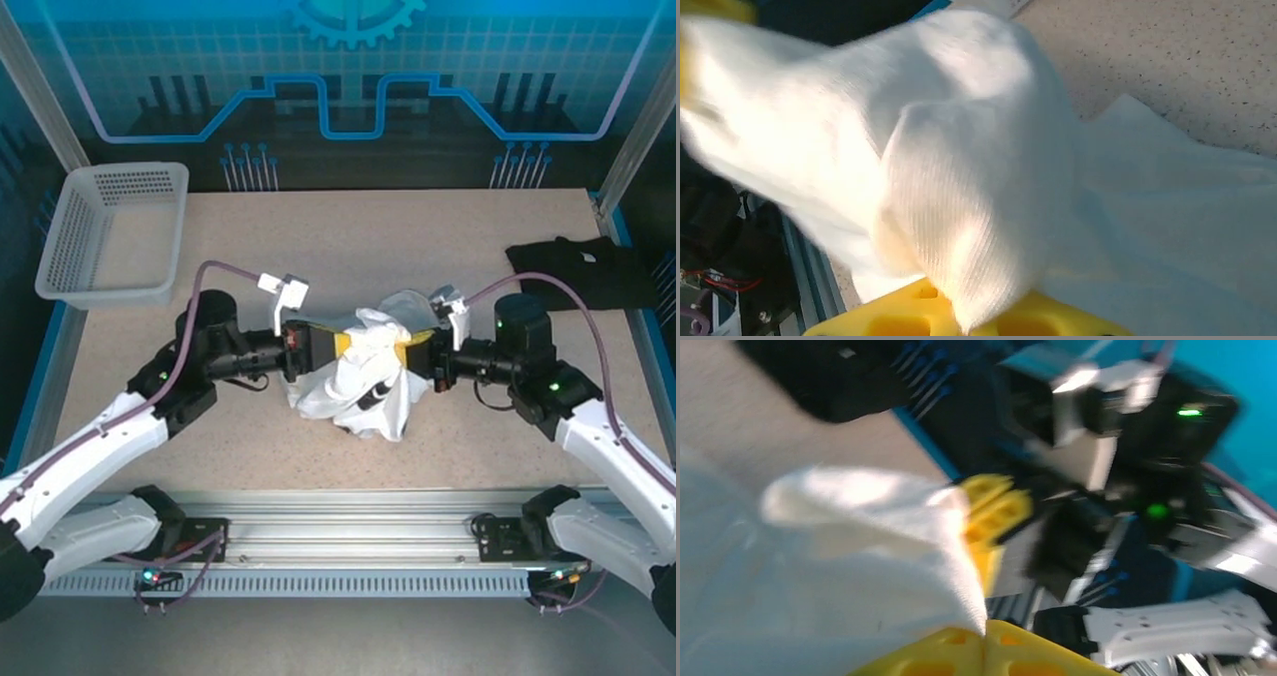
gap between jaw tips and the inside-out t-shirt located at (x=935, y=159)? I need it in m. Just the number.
0.037
